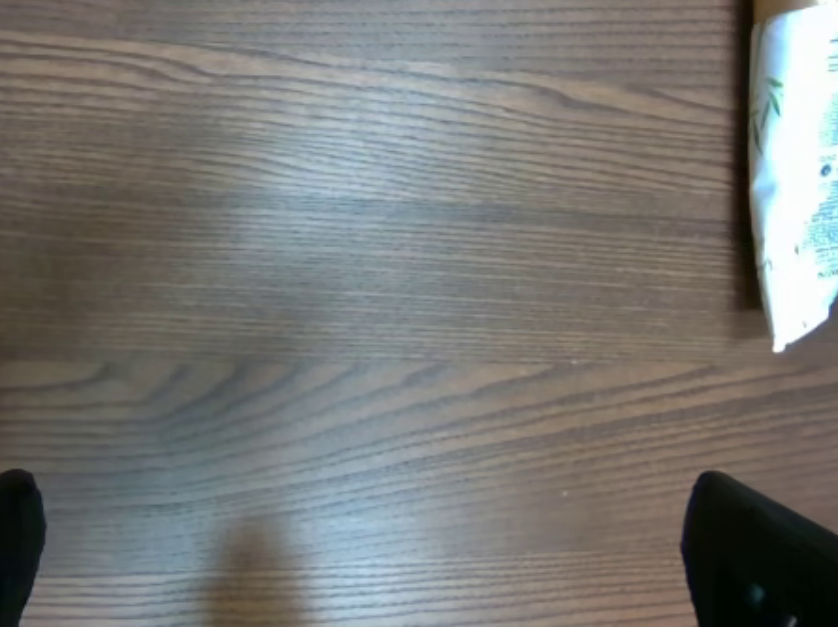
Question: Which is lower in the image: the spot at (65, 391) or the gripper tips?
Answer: The gripper tips

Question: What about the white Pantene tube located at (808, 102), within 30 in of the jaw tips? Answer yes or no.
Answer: Yes

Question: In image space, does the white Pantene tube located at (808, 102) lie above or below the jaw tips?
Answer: Above

